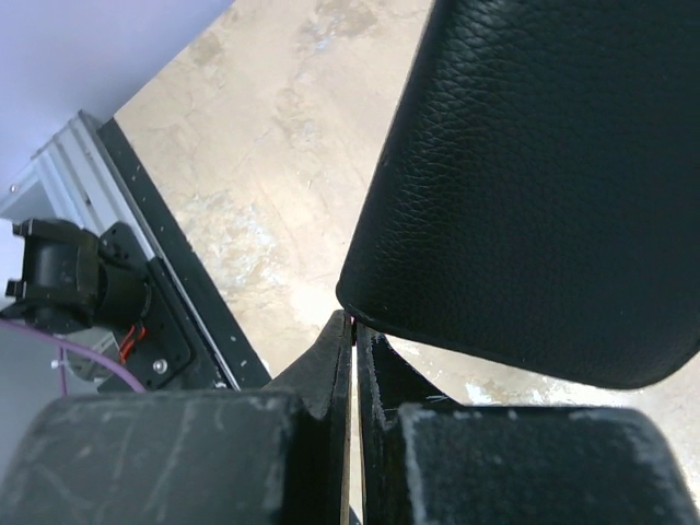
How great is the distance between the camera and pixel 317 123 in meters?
0.458

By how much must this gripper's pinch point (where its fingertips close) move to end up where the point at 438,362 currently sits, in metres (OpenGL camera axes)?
(0.068, -0.060, -0.212)

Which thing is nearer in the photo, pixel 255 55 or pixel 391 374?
pixel 391 374

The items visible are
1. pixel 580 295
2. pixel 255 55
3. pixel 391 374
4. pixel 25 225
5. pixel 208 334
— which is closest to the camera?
pixel 391 374

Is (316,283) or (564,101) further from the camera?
(316,283)

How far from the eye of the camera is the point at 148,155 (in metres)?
0.525

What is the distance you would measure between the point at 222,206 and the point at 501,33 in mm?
419

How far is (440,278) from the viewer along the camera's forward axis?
0.111 m

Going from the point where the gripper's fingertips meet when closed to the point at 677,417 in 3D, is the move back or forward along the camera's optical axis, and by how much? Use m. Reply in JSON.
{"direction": "forward", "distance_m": 0.153}

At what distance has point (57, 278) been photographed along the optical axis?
1.115ft

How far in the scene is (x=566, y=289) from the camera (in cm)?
11.2

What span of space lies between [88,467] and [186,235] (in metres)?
0.480

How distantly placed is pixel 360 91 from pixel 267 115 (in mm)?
110

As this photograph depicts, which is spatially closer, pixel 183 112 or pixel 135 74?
pixel 183 112

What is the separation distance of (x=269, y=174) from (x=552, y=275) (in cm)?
39.3

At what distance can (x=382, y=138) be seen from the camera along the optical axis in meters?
0.430

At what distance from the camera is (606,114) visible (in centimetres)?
9.9

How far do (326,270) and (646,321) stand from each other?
0.318m

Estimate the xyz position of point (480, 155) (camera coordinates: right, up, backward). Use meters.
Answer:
(0.029, 0.027, -0.101)

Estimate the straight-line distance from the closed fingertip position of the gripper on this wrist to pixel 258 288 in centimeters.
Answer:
29.9

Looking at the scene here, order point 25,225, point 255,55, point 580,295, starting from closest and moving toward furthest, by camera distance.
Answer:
point 580,295 < point 25,225 < point 255,55

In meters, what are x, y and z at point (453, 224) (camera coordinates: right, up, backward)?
(0.023, 0.011, -0.107)

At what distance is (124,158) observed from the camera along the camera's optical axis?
1.784 feet

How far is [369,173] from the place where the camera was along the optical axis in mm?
425

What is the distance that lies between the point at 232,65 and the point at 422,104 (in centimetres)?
49.7

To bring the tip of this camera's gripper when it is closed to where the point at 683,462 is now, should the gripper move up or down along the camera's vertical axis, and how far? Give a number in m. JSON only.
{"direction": "down", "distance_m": 0.116}

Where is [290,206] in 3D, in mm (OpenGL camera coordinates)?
(-70, 65, -443)
